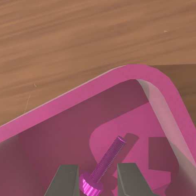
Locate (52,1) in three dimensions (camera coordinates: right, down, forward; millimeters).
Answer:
(-33, -70, 165)

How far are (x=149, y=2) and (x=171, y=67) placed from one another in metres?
0.049

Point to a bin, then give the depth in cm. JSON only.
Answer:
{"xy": [90, 137], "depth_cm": 17.3}

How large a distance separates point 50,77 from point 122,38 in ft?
0.200

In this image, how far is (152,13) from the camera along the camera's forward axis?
0.163 m

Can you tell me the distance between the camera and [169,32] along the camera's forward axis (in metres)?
0.165

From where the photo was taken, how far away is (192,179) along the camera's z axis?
5.66 inches

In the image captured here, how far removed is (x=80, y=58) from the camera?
169 mm

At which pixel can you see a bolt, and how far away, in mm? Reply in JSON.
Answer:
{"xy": [92, 180], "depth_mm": 164}

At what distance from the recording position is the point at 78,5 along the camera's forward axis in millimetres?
164

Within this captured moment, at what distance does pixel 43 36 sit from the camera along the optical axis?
0.168m

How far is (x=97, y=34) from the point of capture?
167 mm

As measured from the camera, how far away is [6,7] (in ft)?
0.546

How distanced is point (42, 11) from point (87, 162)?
0.119 metres

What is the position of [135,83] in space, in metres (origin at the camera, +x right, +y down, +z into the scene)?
(0.028, -0.011, 0.167)
